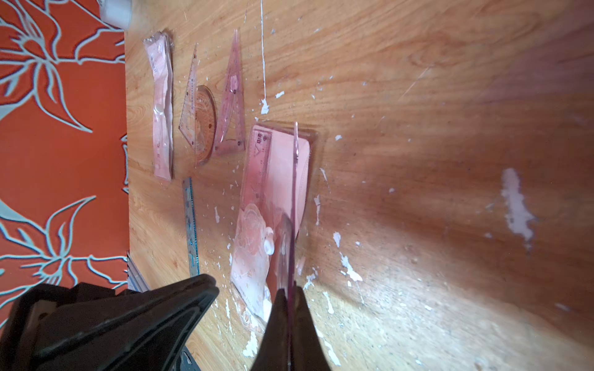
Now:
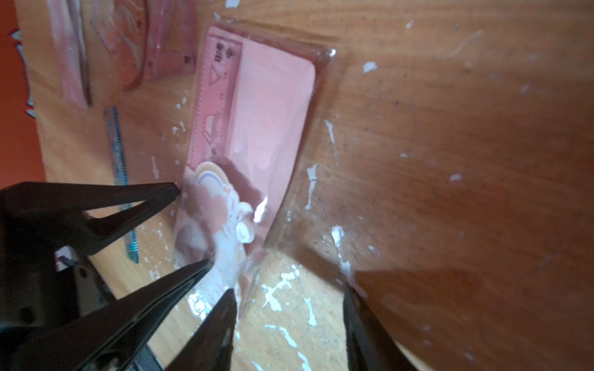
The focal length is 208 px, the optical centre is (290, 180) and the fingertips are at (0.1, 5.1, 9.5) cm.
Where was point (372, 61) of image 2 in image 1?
[339, 135]
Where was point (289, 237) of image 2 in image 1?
[308, 247]
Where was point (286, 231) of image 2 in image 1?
[306, 243]
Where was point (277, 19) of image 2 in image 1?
[289, 118]
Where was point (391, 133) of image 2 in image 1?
[355, 170]
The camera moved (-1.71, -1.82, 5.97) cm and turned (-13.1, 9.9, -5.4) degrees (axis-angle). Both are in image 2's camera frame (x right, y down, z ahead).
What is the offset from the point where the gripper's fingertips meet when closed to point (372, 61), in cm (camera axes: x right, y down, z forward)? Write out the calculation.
In image 1: (339, 135)
Lens distortion: small
Without the rotation = (339, 135) rotated by (13.1, -9.9, 5.4) degrees = (311, 87)
Shift in x = 311 - 372 = -61 px
Pixels from centre = 311 - 290 = 21 px
Depth = (focal length * move right - pixels from centre * move ahead) / shift = (208 * (-1.71) - 21 * 5.97) / (-61) = (-355.68 - 125.37) / (-61) = -481.05 / (-61) = 7.9 cm
Right of the camera ~ 3.1 cm
Down from the camera ~ -4.2 cm
From the fingertips = (right, down, depth) - fingertips = (3.1, -4.2, 7.9) - (0.1, 5.1, 9.5) = (3.0, -9.3, -1.6) cm
Is that point where the fingertips would close? no
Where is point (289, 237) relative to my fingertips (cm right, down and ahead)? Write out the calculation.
In image 1: (308, 247)
Lens distortion: small
Without the rotation = (308, 247) rotated by (13.1, -9.9, 5.4) degrees = (268, 197)
Shift in y = 197 - 237 = -40 px
Pixels from centre = 197 - 180 = 17 px
Depth = (focal length * move down - pixels from centre * move ahead) / shift = (208 * (-1.82) - 17 * 5.97) / (-40) = (-378.56 - 101.49) / (-40) = -480.05 / (-40) = 12.0 cm
Right of the camera ~ 0.0 cm
Down from the camera ~ 3.1 cm
From the fingertips = (right, down, depth) - fingertips = (0.0, 3.1, 12.0) - (0.1, 5.1, 9.5) = (-0.1, -2.0, 2.5) cm
Is that point where the fingertips would close? no
